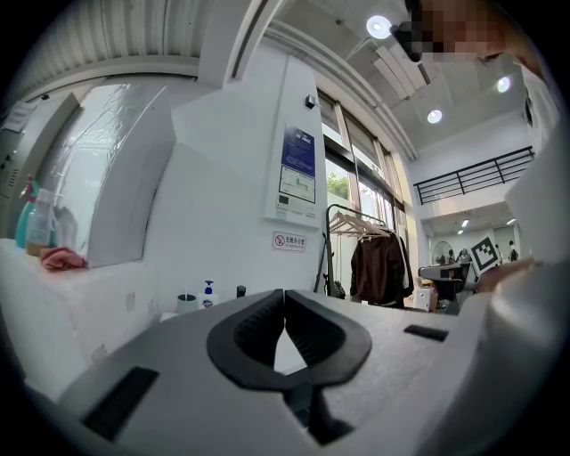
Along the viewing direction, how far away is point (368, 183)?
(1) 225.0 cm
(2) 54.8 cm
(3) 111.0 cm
1
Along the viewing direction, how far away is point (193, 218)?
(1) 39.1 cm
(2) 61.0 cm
2
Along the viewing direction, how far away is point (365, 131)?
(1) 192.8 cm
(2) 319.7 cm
2
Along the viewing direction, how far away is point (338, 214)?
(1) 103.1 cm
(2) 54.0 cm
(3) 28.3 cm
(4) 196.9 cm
1
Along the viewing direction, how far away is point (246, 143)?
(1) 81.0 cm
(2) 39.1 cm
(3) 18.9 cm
1
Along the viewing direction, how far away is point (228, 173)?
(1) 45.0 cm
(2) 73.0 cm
2
